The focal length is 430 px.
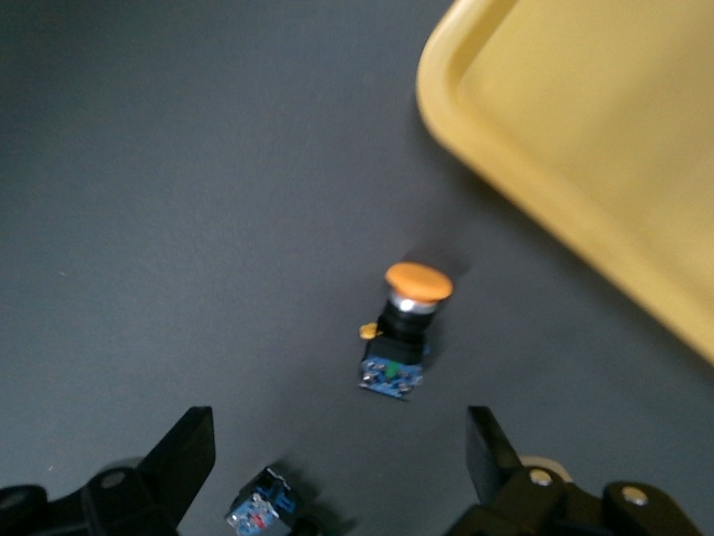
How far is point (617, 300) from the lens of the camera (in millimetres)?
266

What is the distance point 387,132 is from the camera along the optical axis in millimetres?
250

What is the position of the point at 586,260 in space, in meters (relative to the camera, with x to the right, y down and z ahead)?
(0.137, -0.005, 0.261)

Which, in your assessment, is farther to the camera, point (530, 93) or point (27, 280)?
point (27, 280)

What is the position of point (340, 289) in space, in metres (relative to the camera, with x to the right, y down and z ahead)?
(-0.012, 0.013, 0.279)

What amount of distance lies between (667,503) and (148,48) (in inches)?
11.96

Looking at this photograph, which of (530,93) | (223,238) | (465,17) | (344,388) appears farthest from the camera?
(344,388)

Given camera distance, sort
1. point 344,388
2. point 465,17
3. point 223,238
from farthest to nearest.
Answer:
point 344,388, point 223,238, point 465,17

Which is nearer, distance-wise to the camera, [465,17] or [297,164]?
[465,17]

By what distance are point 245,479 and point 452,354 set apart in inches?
7.23

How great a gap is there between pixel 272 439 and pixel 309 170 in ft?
0.635

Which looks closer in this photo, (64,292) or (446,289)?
(446,289)

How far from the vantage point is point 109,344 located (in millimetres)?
303

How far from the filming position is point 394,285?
24.9 centimetres

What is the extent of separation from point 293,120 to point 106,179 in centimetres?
12.7

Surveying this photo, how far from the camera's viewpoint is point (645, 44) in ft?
0.738

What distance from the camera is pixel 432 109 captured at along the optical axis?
0.702 ft

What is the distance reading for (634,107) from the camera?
23.3cm

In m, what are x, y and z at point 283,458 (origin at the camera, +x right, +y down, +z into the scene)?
(-0.056, 0.139, 0.317)

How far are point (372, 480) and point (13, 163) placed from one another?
0.323 metres

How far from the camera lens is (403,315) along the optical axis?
0.823 feet

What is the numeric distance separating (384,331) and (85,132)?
0.221 meters

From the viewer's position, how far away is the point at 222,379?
303mm
